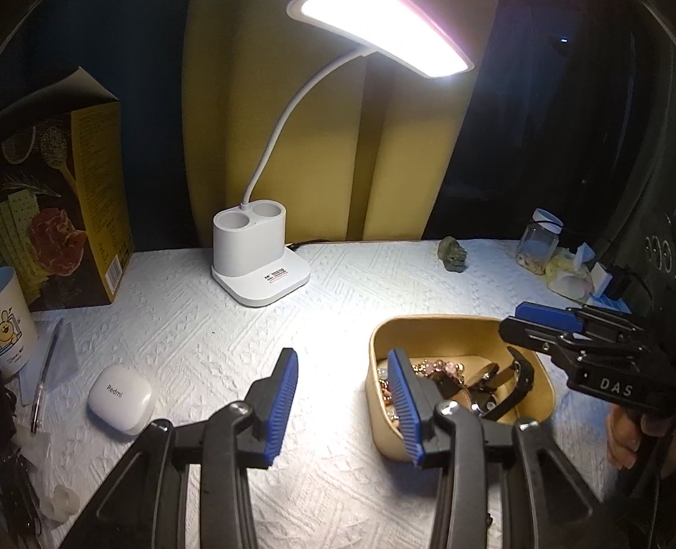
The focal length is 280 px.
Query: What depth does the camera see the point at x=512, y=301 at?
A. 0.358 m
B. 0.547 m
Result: A
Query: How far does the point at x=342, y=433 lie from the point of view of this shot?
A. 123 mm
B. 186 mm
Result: B
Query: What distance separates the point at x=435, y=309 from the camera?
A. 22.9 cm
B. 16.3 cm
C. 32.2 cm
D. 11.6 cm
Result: C
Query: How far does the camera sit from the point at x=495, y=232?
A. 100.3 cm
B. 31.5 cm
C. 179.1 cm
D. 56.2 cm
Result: D
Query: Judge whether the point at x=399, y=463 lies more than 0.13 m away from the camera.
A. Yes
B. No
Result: A
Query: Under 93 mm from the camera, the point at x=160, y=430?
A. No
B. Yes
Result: B
